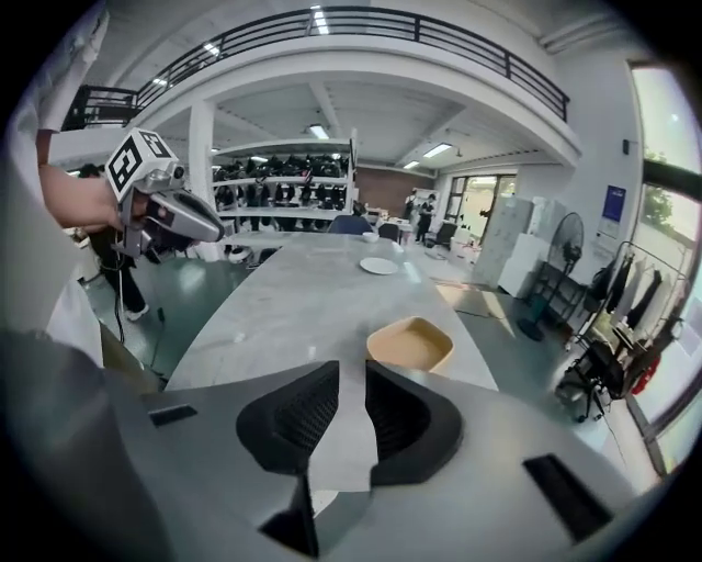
### Can you tell how far the spot at pixel <398, 209> is from the camera in feet? A rough figure will do.
18 feet.

### the spot at pixel <384, 166> or the container near <409, 346> nearer to camera
The container near <409, 346>.

### Report the depth value at the spot at pixel <370, 352>. Measure in feet. A rough figure will do.
1 foot.

### How far into the scene is the spot at pixel <461, 244>, counting from the camera in feet? A rough figure will do.
13 feet.

### Find the distance between the spot at pixel <450, 177> and the camera. Measure in feet. A rough figure will do.
14 feet.

### Which of the two, the spot at pixel <491, 197> or the spot at pixel <293, 313>, is further from the camera?
The spot at pixel <491, 197>.

### How far is the spot at pixel <370, 352> to the spot at pixel <398, 209> in feet? A rough figure will do.
19 feet.

